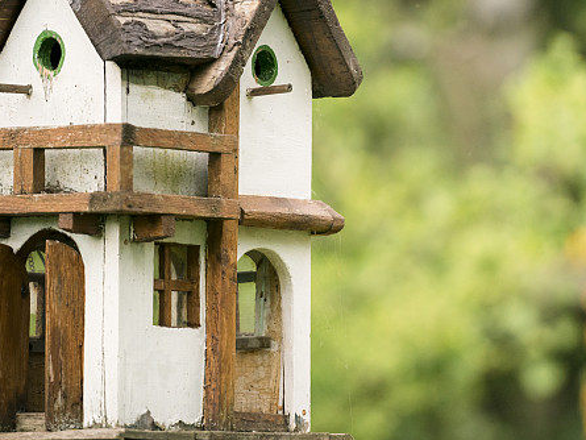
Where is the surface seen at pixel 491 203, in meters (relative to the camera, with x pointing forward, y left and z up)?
(25.80, -1.58, 0.13)

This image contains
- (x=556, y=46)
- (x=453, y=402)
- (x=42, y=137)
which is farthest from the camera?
(x=453, y=402)

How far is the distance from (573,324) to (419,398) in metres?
1.41

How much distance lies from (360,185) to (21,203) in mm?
18780

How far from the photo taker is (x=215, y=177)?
870 centimetres

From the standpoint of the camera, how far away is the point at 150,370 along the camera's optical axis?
8.55 meters

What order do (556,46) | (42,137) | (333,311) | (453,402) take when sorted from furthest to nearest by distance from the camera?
(453,402) → (556,46) → (333,311) → (42,137)

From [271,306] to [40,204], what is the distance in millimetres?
1443

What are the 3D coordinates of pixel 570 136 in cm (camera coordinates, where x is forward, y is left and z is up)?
(2284, -196, 59)

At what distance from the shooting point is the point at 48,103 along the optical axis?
8.95 m

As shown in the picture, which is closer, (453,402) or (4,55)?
(4,55)

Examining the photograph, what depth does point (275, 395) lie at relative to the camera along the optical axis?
30.9 feet

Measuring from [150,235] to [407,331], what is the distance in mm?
17236

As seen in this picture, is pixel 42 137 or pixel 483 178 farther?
pixel 483 178

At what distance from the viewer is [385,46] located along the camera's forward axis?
31.2 meters

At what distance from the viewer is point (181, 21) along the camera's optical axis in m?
8.67

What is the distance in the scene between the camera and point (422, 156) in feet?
92.8

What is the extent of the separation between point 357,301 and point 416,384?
0.99 meters

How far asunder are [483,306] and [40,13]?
17.1 metres

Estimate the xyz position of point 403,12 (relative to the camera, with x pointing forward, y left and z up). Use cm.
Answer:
(3368, -115, 216)

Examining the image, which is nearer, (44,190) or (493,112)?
(44,190)

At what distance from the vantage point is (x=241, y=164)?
9152 millimetres

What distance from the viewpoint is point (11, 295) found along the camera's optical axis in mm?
9098
